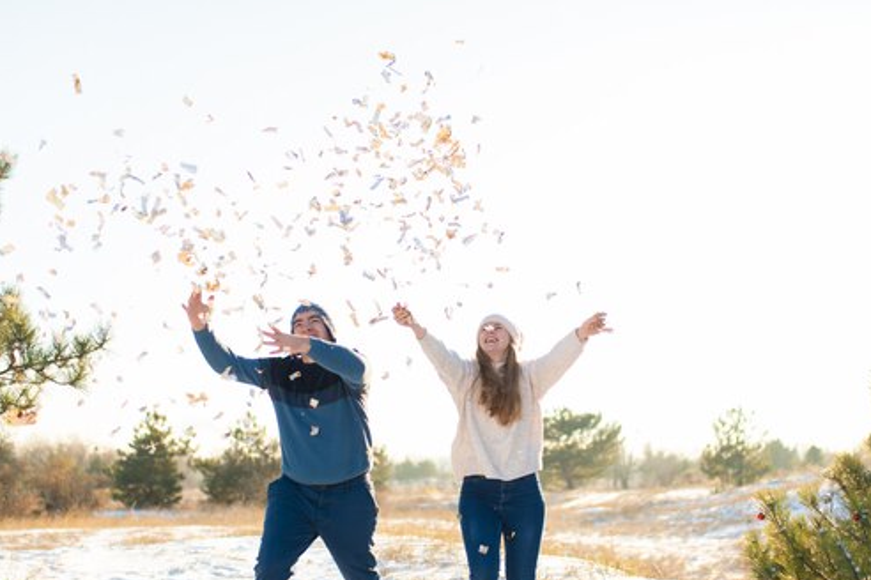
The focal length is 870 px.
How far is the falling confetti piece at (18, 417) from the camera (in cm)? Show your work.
Edge pixels: (3, 418), (38, 416)
Real span ≈ 29.7 cm
Apparent span = √((38 − 3)² + (418 − 416)²) = 35 px
Depth = focal length × real span / apparent span = 870 × 29.7 / 35 = 738.3 cm
